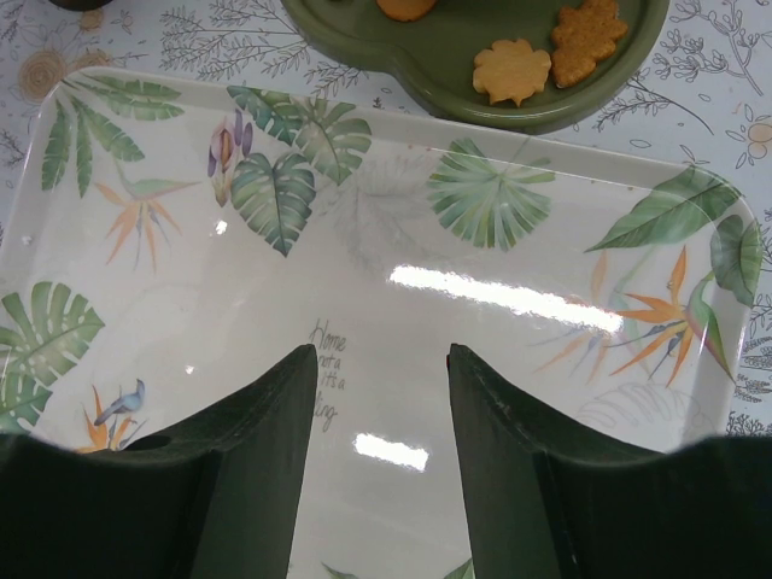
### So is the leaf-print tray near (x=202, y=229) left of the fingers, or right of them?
I'd say left.

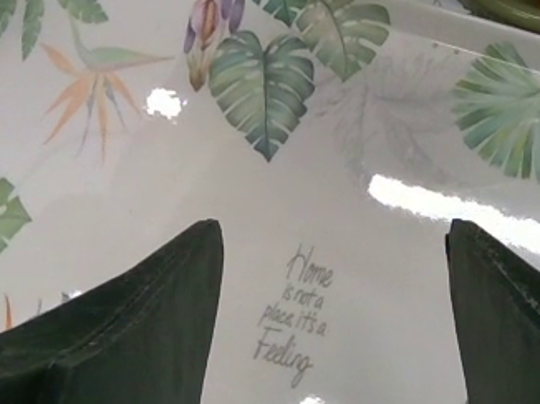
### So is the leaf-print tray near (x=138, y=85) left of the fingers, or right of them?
I'd say left.

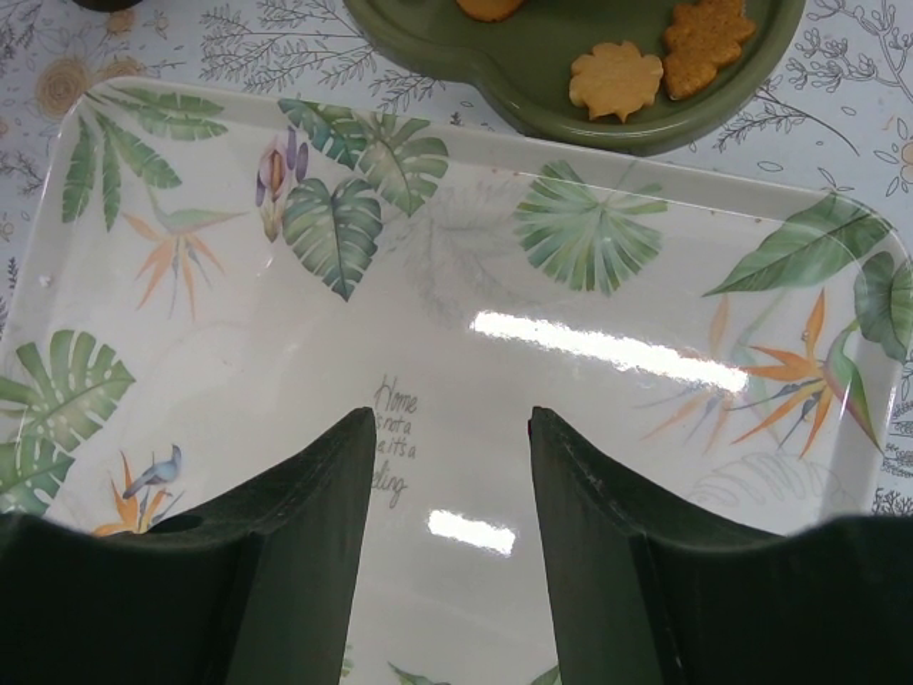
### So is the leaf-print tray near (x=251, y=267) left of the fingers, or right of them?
I'd say left.

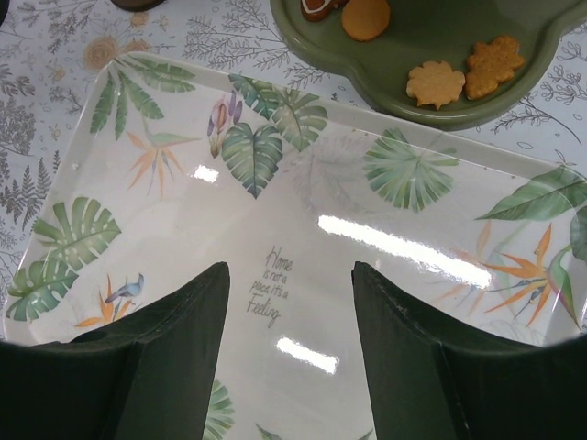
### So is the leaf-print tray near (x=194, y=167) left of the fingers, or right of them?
I'd say left.

